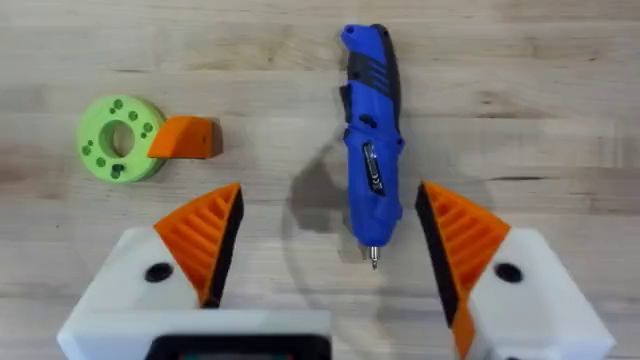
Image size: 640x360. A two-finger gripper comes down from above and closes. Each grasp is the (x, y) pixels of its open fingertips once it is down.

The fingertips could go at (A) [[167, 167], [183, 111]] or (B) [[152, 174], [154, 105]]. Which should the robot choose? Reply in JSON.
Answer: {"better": "A", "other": "slips"}

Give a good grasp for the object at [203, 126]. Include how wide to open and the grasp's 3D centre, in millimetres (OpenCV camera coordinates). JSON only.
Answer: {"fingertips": [[152, 115], [203, 165]], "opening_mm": 63, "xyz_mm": [-127, -29, 318]}

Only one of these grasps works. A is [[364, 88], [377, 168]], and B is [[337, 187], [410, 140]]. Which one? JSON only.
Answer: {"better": "B", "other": "too_narrow"}

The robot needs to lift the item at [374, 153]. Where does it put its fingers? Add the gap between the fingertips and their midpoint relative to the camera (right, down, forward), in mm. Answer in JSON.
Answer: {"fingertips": [[333, 140], [414, 133]], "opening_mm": 77, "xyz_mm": [47, -36, 351]}

